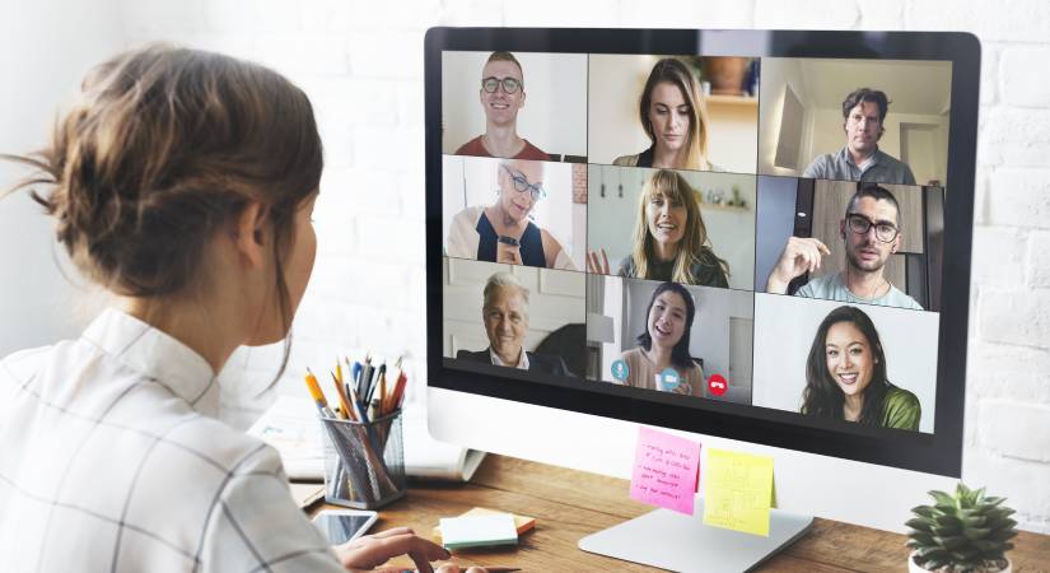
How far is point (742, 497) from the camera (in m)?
1.198
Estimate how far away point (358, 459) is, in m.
1.404
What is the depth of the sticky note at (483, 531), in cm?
130.2
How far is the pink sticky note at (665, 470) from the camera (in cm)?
123.7
